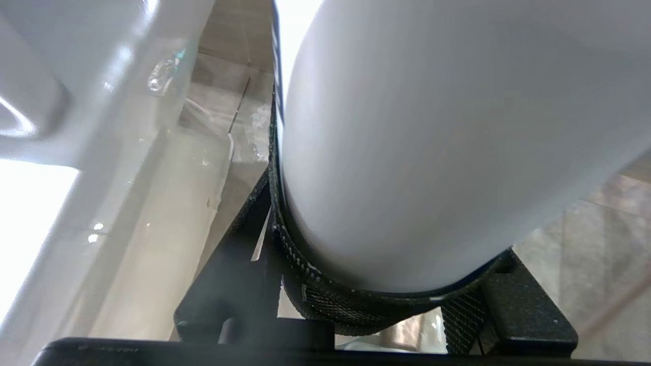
[request] What depth would a depth sensor at the camera report for the spot at pixel x=216, y=226? Use centimeters.
[reply] 59.2
